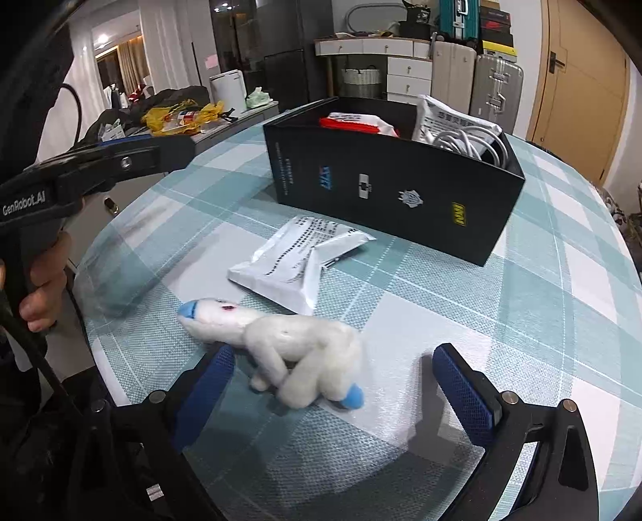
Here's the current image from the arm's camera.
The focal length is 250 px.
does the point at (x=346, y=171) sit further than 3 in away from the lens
yes
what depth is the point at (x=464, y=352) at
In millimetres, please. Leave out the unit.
118
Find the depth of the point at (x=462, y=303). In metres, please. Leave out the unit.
0.137
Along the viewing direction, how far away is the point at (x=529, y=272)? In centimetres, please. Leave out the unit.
14.8
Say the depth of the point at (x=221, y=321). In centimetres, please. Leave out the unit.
10.8
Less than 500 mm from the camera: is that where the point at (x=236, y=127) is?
no
